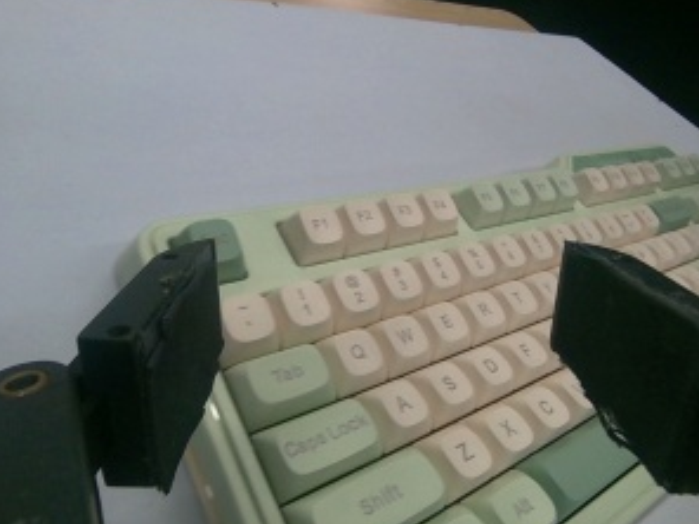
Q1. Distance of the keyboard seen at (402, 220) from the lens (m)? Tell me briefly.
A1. The camera is separated from the keyboard seen at (402, 220) by 0.190 m.

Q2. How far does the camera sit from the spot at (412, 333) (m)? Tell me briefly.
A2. The camera sees the spot at (412, 333) at a depth of 0.162 m.

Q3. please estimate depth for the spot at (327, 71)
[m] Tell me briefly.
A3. From where the picture was taken, the spot at (327, 71) is about 0.333 m away.

